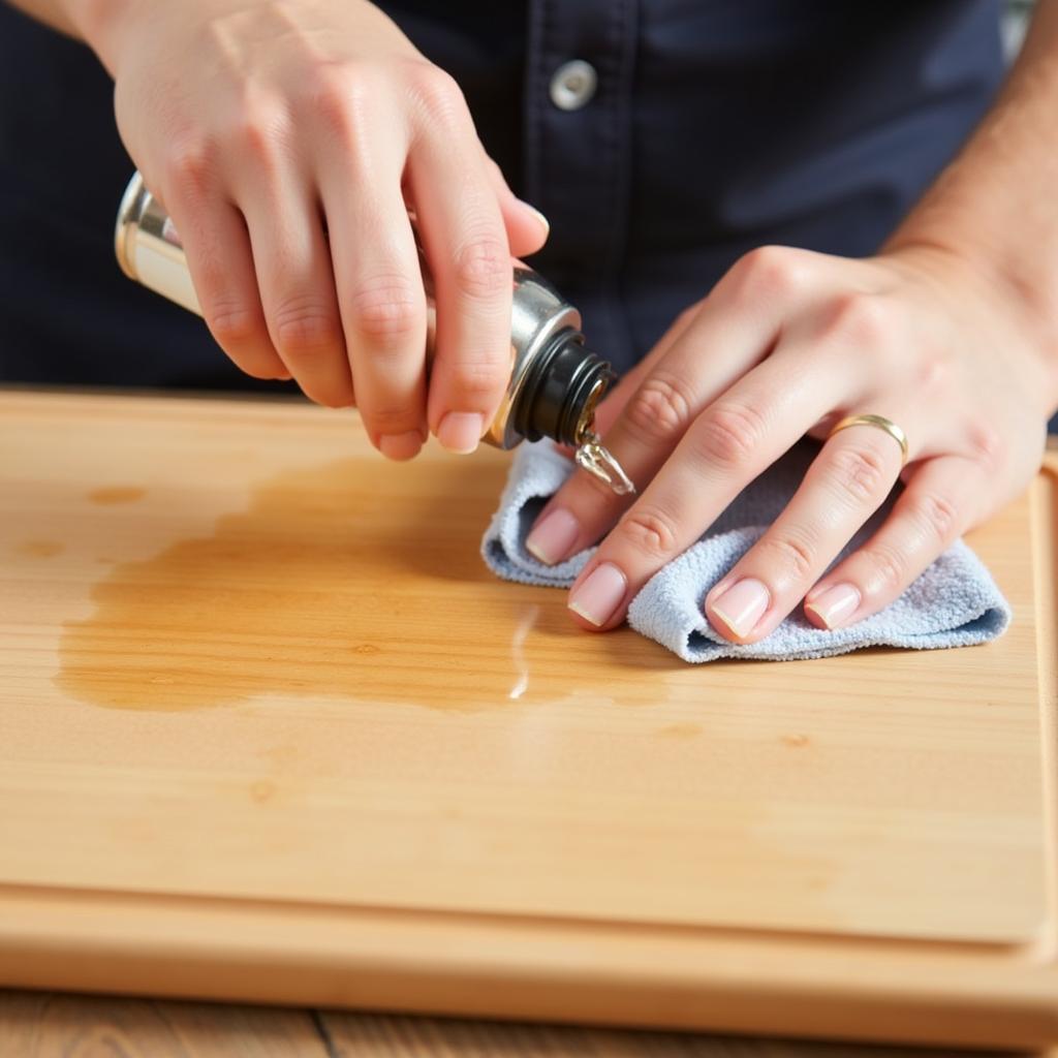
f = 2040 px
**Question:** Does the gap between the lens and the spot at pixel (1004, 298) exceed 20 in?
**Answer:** yep

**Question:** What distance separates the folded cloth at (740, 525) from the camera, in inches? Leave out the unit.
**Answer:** 24.0

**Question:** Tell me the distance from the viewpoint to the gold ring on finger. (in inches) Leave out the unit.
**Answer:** 23.3

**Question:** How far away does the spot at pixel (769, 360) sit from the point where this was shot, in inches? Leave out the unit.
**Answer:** 23.3

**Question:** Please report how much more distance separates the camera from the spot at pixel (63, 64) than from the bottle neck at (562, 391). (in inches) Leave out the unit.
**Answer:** 7.7

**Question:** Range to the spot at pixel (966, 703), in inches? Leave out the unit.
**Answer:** 21.2

